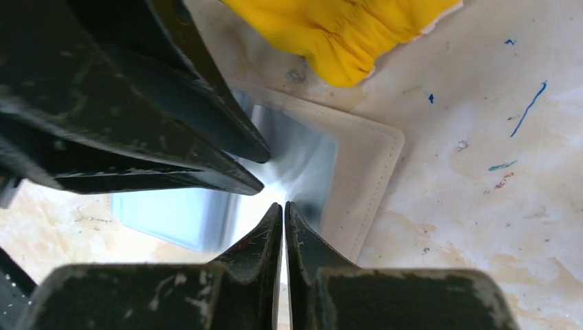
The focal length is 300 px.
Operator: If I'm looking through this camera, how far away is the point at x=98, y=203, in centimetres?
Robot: approximately 19.7 cm
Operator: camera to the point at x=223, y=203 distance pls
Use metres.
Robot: approximately 0.169 m
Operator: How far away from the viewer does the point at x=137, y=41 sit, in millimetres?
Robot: approximately 86 mm
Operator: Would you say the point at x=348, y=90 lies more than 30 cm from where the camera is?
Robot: no
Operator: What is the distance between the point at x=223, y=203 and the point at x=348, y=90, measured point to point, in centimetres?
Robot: approximately 9.2 cm
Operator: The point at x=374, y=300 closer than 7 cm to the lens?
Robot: yes
